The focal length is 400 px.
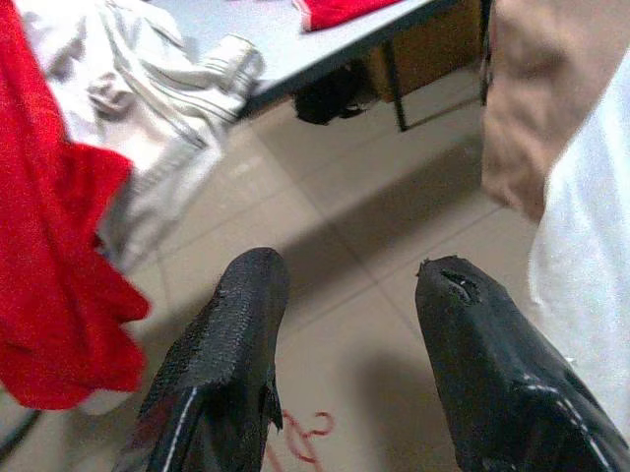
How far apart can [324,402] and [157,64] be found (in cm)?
76.2

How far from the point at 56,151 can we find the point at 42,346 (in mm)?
166

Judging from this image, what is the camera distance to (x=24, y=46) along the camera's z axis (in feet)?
1.16

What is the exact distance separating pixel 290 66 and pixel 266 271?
1.242 ft

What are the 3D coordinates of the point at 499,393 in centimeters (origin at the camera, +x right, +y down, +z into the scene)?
(2.7, 2.4, 6.0)

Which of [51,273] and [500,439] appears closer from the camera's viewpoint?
[500,439]

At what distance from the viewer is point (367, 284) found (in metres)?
1.03

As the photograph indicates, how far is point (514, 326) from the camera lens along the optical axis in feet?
0.21

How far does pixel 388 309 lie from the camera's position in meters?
0.97

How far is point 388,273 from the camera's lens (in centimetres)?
102.6

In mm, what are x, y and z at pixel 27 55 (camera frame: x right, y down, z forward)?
(-257, -158, 351)

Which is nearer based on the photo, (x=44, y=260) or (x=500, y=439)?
(x=500, y=439)

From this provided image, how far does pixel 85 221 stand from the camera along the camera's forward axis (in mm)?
343

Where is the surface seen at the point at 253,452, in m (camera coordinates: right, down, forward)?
(-0.011, 0.038, 0.070)

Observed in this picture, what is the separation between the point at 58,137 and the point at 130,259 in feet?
0.41

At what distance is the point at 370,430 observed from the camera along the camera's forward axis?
2.747 ft

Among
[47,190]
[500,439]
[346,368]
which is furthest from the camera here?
[346,368]

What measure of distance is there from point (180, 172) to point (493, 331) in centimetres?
35.2

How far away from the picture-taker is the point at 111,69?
376mm

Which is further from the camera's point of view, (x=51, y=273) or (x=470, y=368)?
(x=51, y=273)

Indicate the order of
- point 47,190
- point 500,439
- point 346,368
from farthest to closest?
point 346,368
point 47,190
point 500,439

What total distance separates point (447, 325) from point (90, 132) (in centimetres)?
37.6

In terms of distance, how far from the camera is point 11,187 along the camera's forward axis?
305 mm
